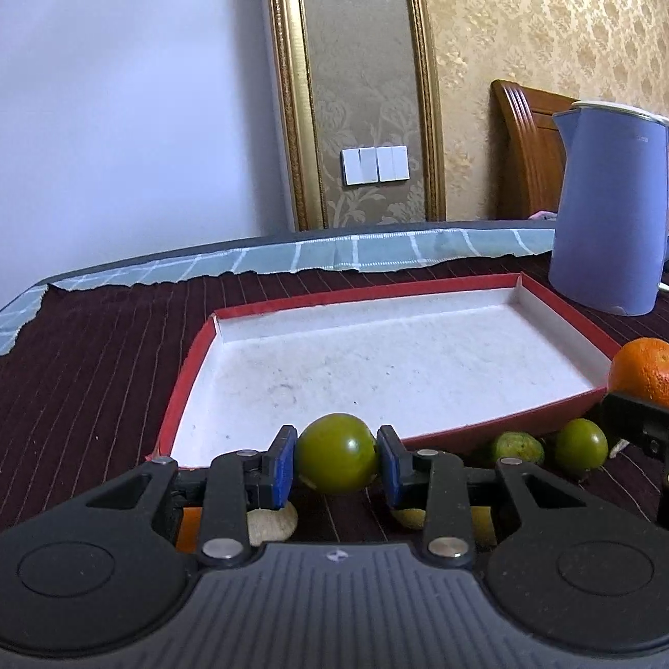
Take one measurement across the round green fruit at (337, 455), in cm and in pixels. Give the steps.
True size ≈ 3.0 cm
Edge pixels: (337, 412), (337, 493)
Apparent size = 493 - 412 = 81 px
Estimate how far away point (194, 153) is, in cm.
83.2
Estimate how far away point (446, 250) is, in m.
0.545
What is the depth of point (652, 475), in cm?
17.3
